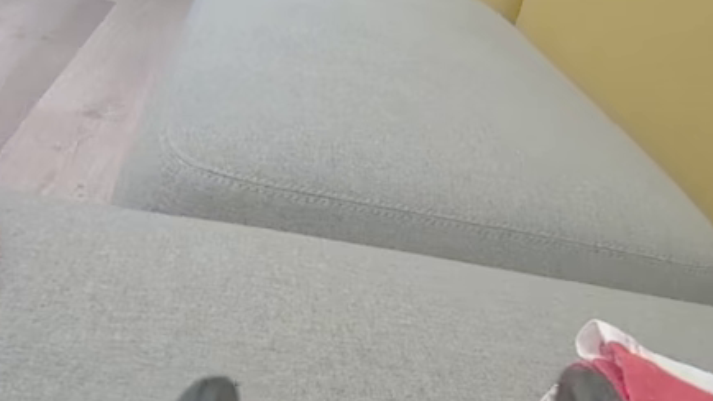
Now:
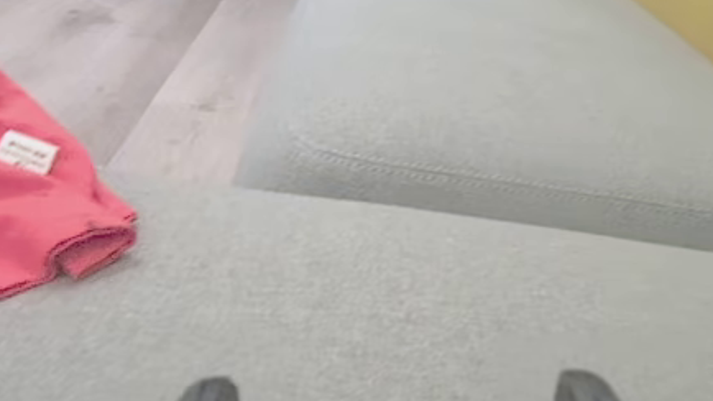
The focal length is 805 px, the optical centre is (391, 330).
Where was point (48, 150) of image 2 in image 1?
out of view
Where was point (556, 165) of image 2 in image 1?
[434, 192]
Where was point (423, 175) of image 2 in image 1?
[303, 197]
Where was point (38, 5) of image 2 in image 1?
out of view
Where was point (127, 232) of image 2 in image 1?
out of view
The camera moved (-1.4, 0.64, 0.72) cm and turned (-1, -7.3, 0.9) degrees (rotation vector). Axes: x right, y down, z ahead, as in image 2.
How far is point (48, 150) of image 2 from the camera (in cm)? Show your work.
Same point in image 1: out of view, so can't triangulate
Estimated depth ≈ 38.1 cm
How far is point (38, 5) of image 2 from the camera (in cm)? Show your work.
Same point in image 1: out of view, so can't triangulate
Estimated depth ≈ 193.6 cm
